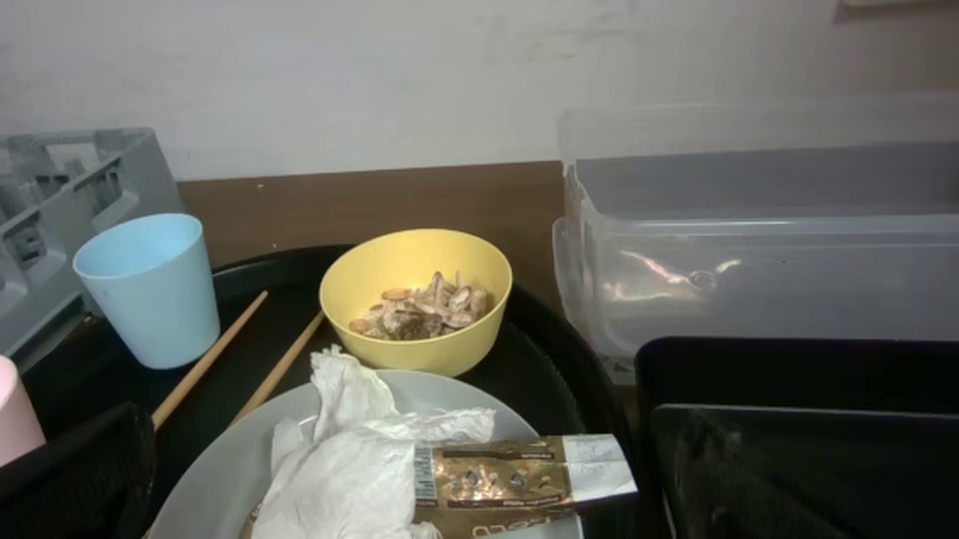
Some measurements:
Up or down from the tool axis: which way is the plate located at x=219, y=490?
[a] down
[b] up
a
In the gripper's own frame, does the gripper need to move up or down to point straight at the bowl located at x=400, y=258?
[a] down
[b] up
a
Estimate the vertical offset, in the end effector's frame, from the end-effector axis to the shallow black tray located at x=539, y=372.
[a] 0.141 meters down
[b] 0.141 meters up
a
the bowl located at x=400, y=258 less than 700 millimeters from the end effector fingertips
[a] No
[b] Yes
b
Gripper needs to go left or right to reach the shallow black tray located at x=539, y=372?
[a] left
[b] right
b
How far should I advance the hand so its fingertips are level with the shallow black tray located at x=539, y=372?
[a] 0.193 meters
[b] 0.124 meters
a
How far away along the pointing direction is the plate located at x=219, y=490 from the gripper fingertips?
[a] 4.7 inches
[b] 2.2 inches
a
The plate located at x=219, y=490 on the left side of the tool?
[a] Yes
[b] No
a
